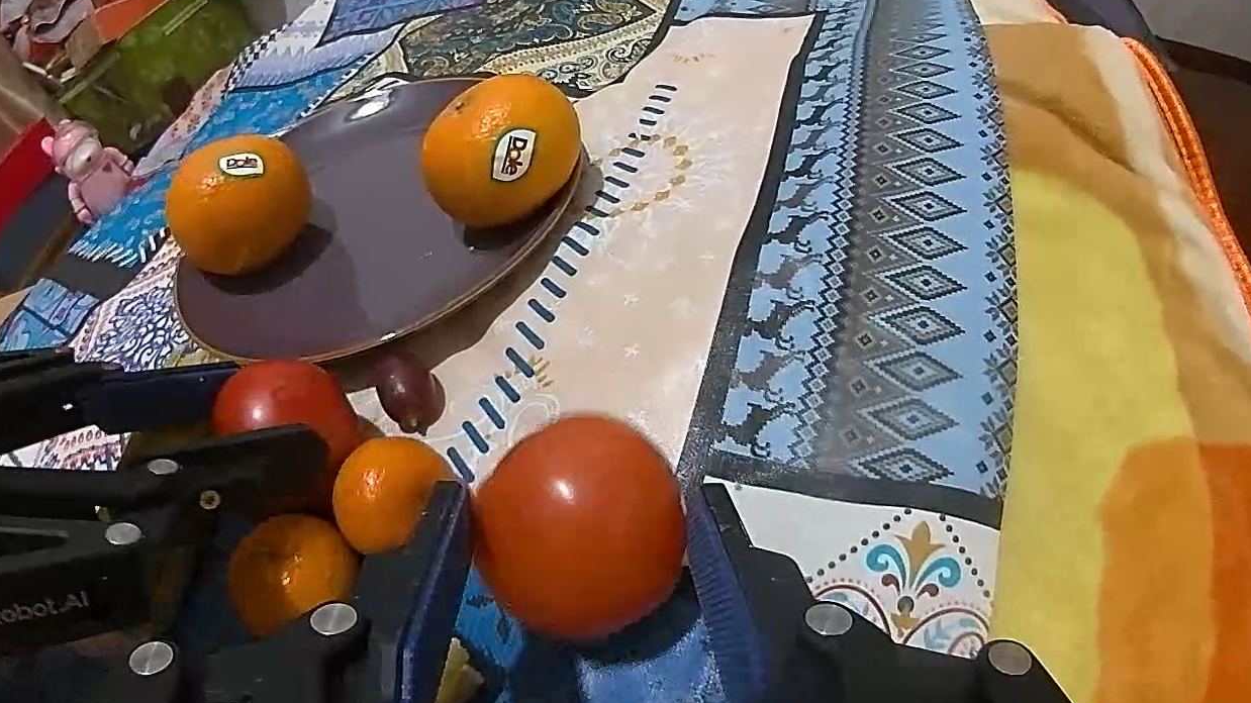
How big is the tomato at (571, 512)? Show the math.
True span ≈ 4.1 cm
Edges: (529, 436), (632, 622)
Span in pixels = √((632 - 529)² + (622 - 436)²) = 213 px
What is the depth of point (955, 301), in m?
0.16
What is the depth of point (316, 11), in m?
0.51
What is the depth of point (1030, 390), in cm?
13.9
